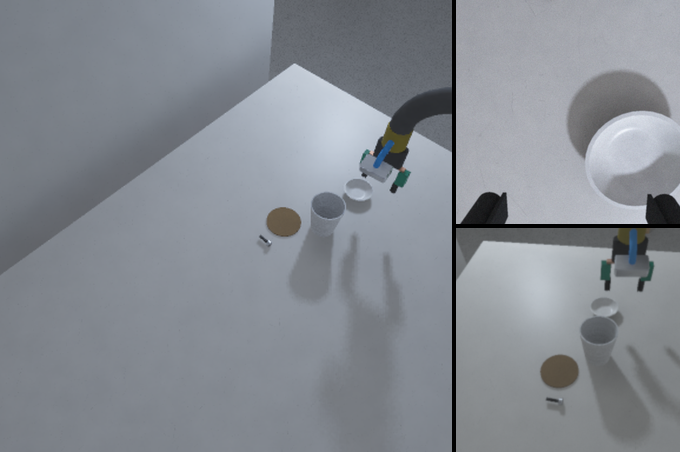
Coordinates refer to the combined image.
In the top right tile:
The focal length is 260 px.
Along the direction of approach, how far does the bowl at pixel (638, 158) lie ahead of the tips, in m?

The fingertips would draw even with the bowl at pixel (638, 158) after a forward move of 0.082 m.

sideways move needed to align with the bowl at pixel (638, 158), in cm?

The left/right displacement of the bowl at pixel (638, 158) relative to the tool tip is 4.8 cm right.

